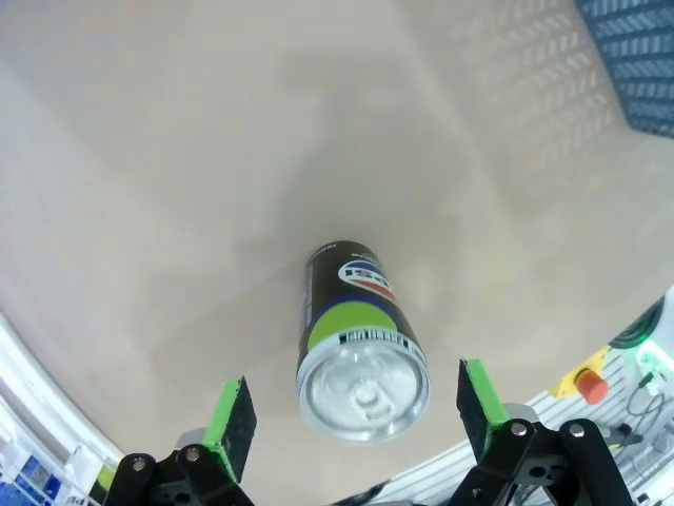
<question>How far is the surface at (119,408) away from the surface at (493,108), in cm? Roughly is fine. Write numbers in words.</question>
<answer>forty-one centimetres</answer>
<question>Point to the can. Write none for anything that's not in the picture.</question>
<answer>(358,339)</answer>
